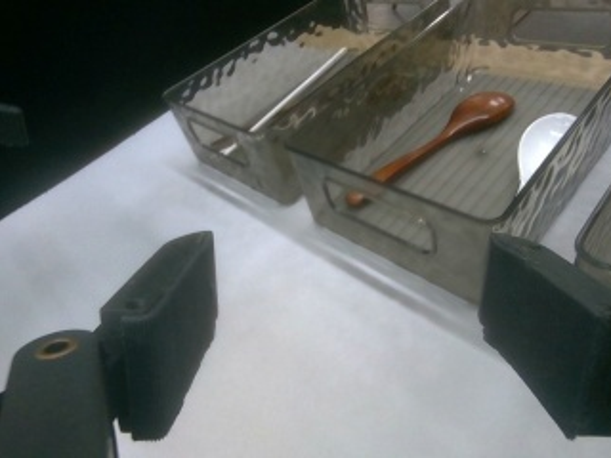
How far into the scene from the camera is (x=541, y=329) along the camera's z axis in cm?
7.7

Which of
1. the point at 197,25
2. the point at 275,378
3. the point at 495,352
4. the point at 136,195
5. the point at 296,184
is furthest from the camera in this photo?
the point at 197,25

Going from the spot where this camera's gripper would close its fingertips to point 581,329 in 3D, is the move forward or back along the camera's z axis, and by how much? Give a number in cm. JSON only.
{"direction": "back", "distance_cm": 4.5}

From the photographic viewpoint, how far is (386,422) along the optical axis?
0.216m

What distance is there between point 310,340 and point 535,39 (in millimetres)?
334

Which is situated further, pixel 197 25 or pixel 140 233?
pixel 197 25

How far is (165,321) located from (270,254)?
0.837 ft

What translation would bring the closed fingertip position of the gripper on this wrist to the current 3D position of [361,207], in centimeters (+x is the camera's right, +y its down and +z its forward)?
(3.4, -2.4, 21.4)

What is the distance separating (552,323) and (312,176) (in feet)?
0.704

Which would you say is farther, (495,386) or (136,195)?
(136,195)

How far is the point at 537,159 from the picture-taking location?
0.964ft

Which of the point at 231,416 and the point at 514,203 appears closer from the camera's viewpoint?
the point at 514,203

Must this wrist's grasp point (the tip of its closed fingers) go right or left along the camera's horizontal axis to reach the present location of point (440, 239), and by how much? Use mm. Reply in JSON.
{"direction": "right", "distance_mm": 62}

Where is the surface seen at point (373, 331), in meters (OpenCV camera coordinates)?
(0.042, 0.063, 0.254)

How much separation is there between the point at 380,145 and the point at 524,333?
29.7 centimetres

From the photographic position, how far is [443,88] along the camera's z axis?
0.398m

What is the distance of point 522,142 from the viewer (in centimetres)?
30.4

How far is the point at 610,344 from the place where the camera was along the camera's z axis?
6.4 cm

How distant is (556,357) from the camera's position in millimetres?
74

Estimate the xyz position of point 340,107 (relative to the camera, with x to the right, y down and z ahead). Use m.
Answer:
(0.026, -0.091, 0.310)

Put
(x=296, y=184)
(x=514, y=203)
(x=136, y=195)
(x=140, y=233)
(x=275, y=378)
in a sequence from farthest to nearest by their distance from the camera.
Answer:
(x=136, y=195)
(x=140, y=233)
(x=296, y=184)
(x=275, y=378)
(x=514, y=203)

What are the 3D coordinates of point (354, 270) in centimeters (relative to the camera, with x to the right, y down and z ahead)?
(3.4, 2.9, 29.0)

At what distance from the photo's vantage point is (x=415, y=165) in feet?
1.122

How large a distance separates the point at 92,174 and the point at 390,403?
0.421 meters

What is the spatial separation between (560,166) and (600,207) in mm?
55

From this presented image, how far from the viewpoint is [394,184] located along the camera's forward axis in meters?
0.336

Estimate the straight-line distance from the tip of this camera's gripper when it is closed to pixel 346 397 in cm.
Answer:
14.8
